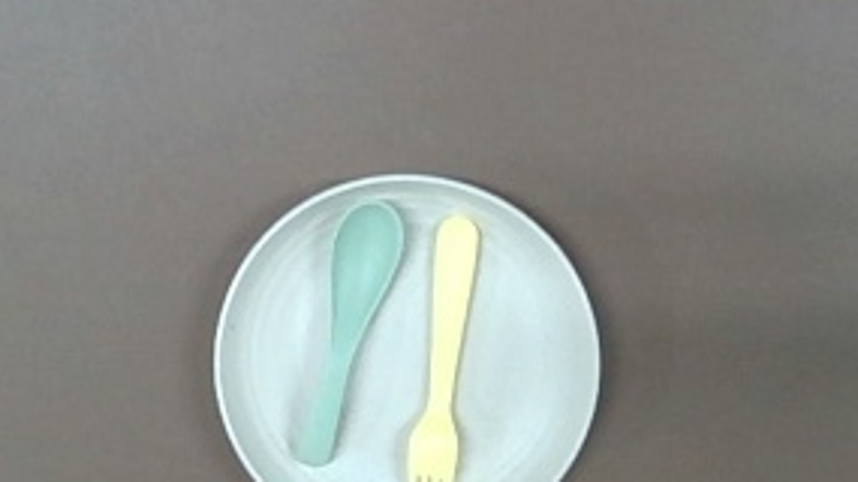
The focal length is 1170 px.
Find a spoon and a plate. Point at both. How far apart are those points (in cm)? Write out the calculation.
Spoon: pixel (371, 236), depth ~ 60.7 cm
Plate: pixel (531, 356), depth ~ 62.2 cm
Difference in the image plane ~ 10.7 cm
Depth difference = 62.2 - 60.7 = 1.5 cm
Distance = sqrt(difference in the image plane**2 + depth difference**2) = sqrt(10.7**2 + 1.5**2) = 10.8 cm
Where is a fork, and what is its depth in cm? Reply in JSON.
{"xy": [459, 239], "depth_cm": 61.1}
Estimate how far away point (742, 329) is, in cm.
62.4
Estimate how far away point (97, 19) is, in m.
0.618
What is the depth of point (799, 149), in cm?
61.7
